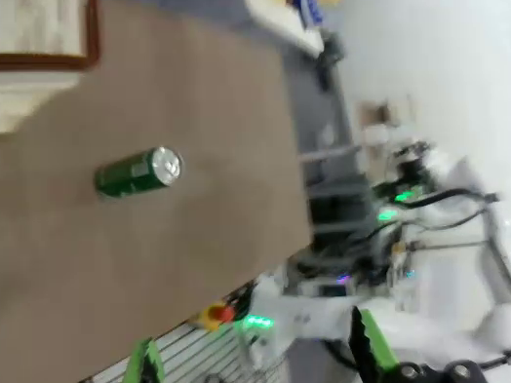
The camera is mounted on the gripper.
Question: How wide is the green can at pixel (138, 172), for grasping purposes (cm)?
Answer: 4.9cm or so.

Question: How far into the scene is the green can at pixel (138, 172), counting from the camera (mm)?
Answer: 413mm or so.

